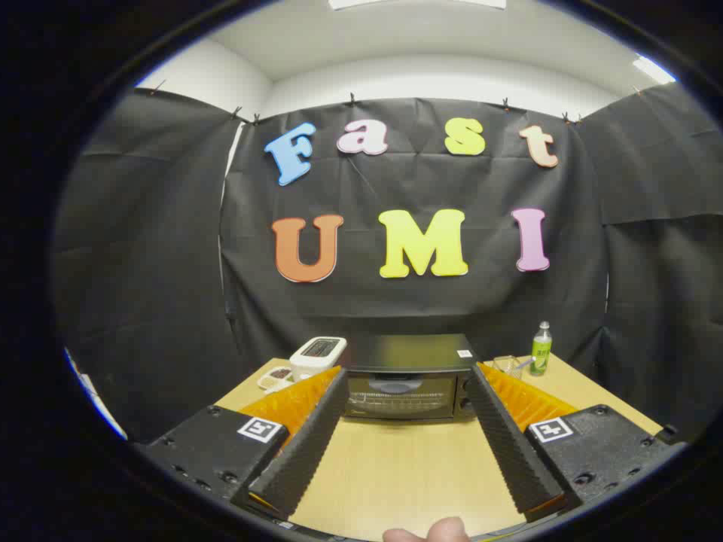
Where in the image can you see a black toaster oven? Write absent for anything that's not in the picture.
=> 410,376
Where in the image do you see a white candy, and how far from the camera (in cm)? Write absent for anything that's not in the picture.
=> absent
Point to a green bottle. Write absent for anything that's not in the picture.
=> 541,348
